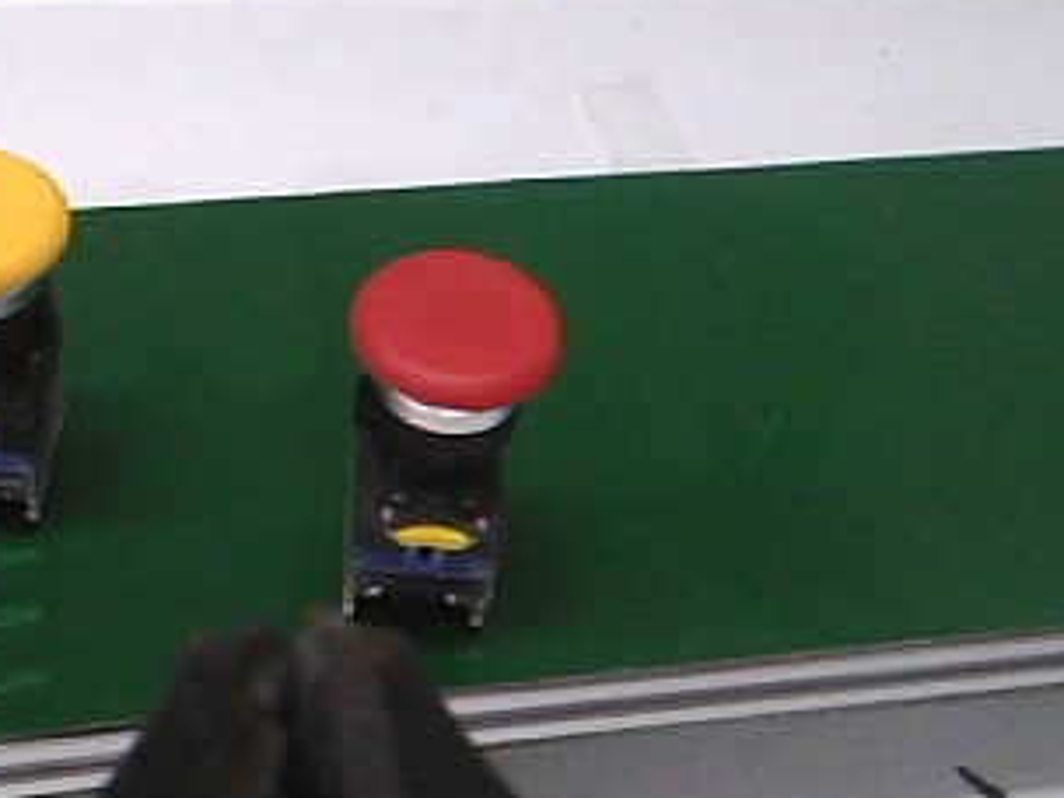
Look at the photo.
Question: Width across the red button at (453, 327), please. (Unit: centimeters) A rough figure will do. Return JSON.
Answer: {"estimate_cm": 4}

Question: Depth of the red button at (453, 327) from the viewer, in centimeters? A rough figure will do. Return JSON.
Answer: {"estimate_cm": 31}

